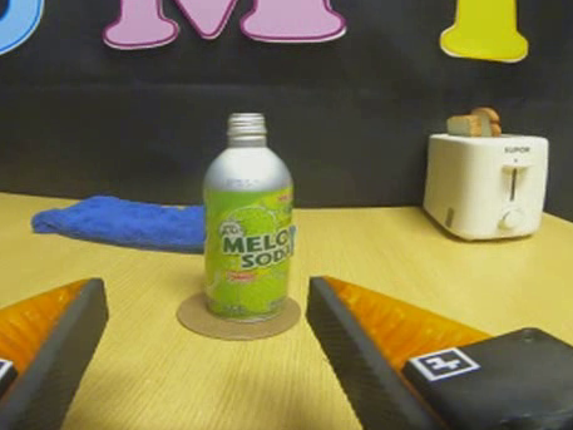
In terms of distance from the camera, does the white toaster at [485, 183] exceed the wooden table at [202, 418]?
A) Yes
B) No
-> A)
Could you estimate how far the surface at [99, 237] is from the camera?
A) 0.476 metres
B) 0.232 metres
C) 0.113 metres
-> A)
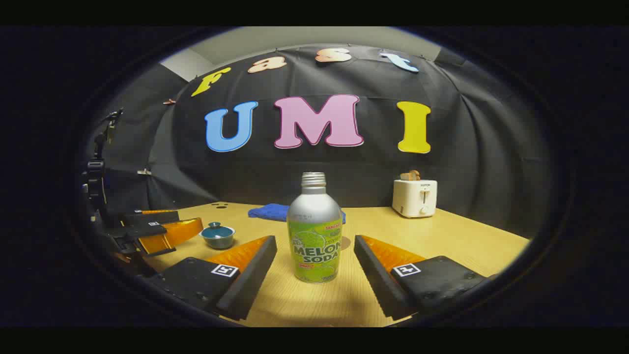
Could you estimate how far the surface at [323, 296] is from the camera?
A) 0.031 metres
B) 0.145 metres
C) 0.067 metres
D) 0.014 metres
-> B)
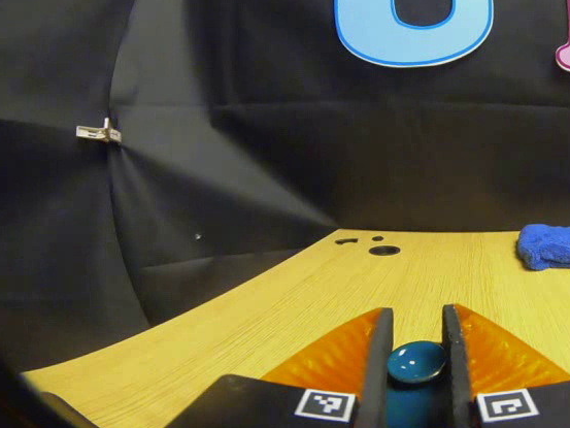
Could you estimate how far the teal teacup lid at [415, 364] is from the camera?
A) 0.106 metres
B) 0.387 metres
C) 0.055 metres
D) 0.202 metres
-> A)
